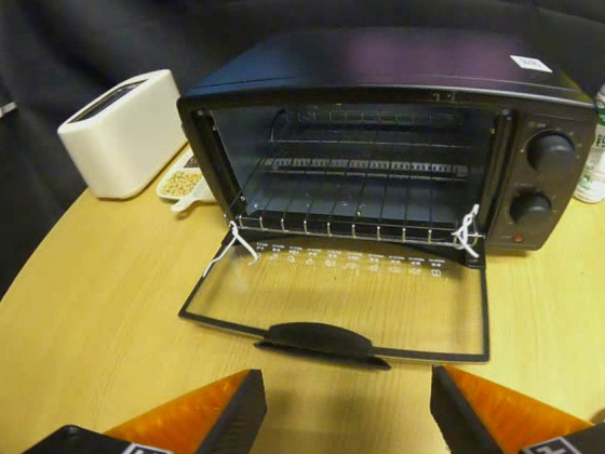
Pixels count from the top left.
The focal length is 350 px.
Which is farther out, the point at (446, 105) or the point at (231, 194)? point at (231, 194)
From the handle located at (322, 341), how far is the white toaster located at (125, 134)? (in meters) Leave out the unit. 0.447
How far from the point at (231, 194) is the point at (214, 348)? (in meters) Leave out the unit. 0.176
